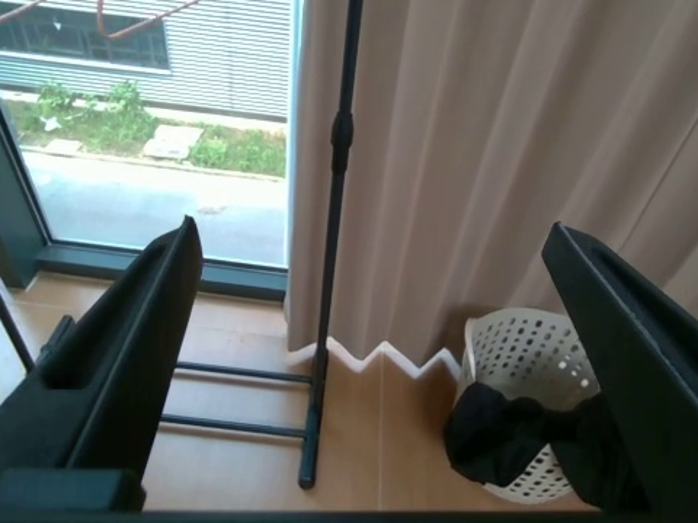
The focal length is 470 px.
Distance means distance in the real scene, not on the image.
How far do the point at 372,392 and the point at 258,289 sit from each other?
494 mm

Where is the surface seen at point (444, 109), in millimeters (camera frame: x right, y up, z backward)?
(181, 289, -898)

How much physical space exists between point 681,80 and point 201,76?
1007 mm

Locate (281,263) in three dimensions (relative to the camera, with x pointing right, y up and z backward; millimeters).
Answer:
(-221, -7, -1546)

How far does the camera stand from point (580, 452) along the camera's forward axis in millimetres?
858

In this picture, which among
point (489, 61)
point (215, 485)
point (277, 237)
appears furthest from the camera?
point (277, 237)

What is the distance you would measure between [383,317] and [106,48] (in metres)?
0.964

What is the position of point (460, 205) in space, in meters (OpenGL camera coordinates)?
(0.241, 0.121, -1.022)

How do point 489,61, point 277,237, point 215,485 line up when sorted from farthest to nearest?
point 277,237 → point 215,485 → point 489,61

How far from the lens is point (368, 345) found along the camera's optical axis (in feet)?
4.412

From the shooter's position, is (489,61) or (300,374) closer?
(489,61)

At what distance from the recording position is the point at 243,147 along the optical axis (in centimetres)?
127.1

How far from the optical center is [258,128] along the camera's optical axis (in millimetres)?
1229

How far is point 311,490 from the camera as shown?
1.128 meters

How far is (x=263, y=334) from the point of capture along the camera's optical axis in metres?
1.462

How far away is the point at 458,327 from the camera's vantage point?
1293 mm

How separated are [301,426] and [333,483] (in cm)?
16.9

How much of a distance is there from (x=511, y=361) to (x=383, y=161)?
68.1 cm

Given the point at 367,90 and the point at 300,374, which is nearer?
the point at 367,90

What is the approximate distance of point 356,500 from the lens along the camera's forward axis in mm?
1132

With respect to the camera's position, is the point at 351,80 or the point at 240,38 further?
the point at 240,38

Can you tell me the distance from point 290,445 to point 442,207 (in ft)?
2.335

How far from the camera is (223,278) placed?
1532mm
